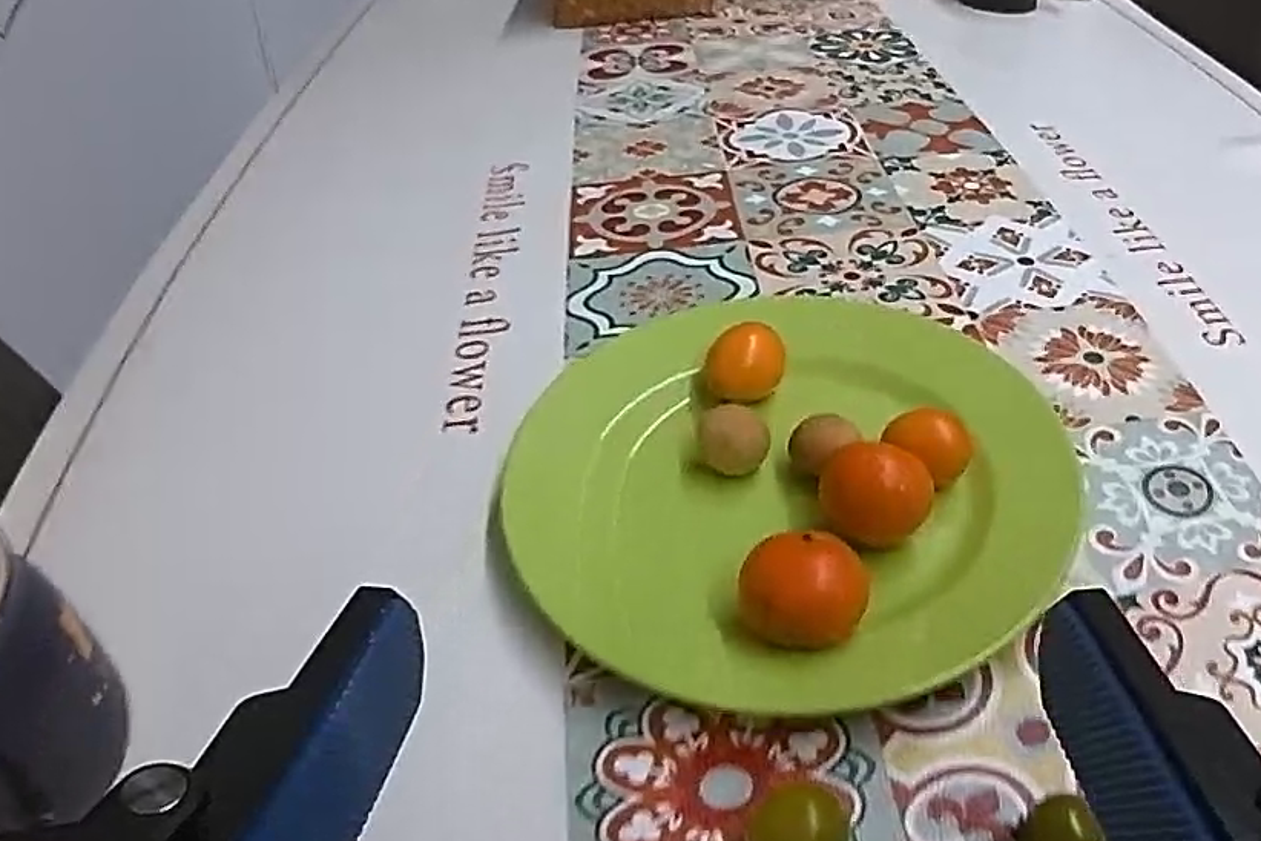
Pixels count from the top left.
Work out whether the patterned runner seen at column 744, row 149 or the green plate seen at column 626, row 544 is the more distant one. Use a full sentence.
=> Out of the patterned runner seen at column 744, row 149 and the green plate seen at column 626, row 544, the one further from the camera is the patterned runner.
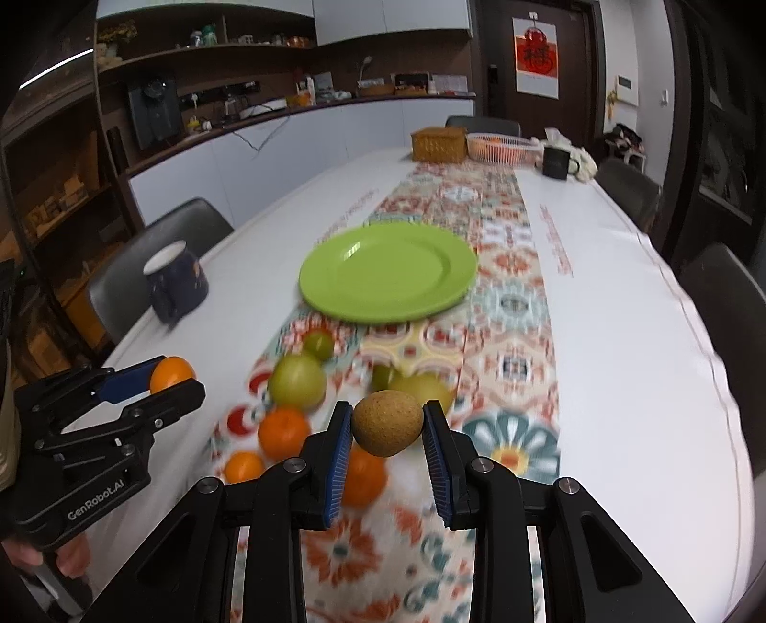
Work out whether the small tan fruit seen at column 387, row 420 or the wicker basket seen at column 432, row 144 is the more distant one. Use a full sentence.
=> Out of the small tan fruit seen at column 387, row 420 and the wicker basket seen at column 432, row 144, the one further from the camera is the wicker basket.
